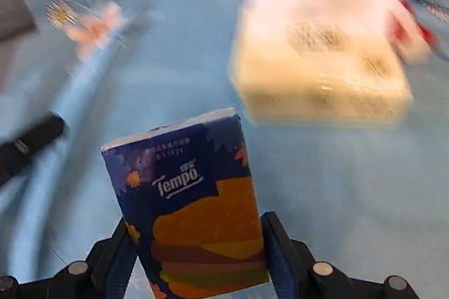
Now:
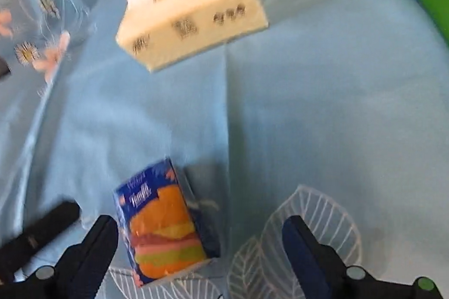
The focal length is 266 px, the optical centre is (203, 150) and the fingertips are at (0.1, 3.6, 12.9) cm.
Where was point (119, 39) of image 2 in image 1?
[236, 78]
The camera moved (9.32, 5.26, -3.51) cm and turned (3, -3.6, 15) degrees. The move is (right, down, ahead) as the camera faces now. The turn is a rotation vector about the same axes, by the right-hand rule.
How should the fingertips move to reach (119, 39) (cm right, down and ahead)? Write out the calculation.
Match in image 1: (236, 78)
Lens distortion: too large to triangulate
Depth by eye ≈ 20.6 cm
Right of the camera ≈ -7.3 cm
Down from the camera ≈ -9.6 cm
Offset = (right, down, depth) − fingertips = (-7.3, -9.6, 20.6) − (0.1, 3.6, 12.9) = (-7.4, -13.2, 7.7) cm
Would closing now pinch that exact spot? no
